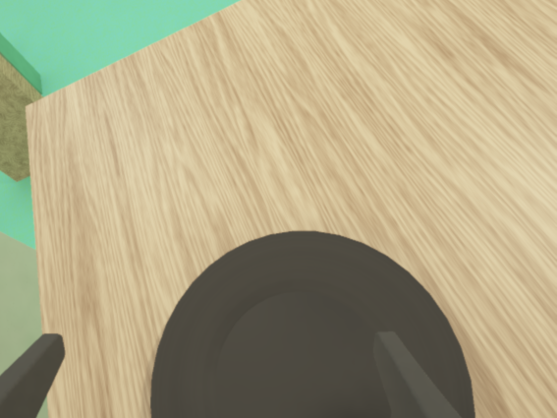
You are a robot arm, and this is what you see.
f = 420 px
Could you estimate how far the plate at 299,337 is from the fingertips of the gripper, in centimetres? Tell me briefly.
Roughly 29 cm.
Is the spot at 522,155 still farther away than 10 cm along the line the tool tip is pointing?
yes
What lateral correction lines the TCP up with the spot at 522,225, in centimetres? Tell me briefly.
Something like 26 cm to the right.
gap between jaw tips and the spot at 376,113, in centimetres? Tell me briefly.
About 42 cm from the spot at 376,113.
Still short of the spot at 522,225 after the jaws advance 10 cm straight ahead?
yes
